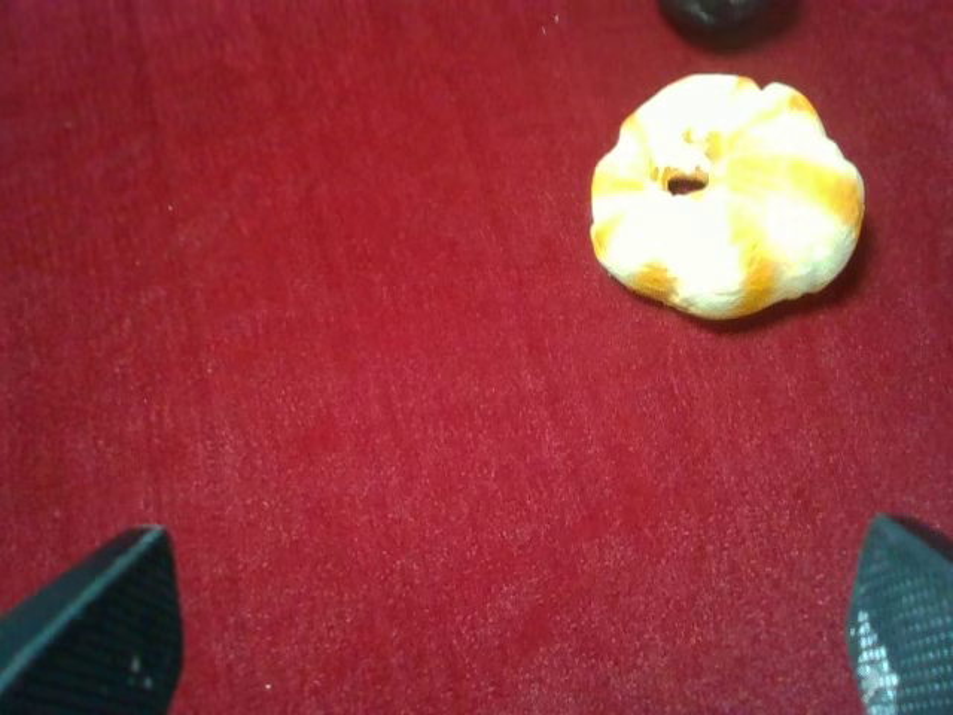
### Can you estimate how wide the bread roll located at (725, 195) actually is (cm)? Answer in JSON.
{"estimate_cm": 10.6}

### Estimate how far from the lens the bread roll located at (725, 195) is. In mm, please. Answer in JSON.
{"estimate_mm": 352}

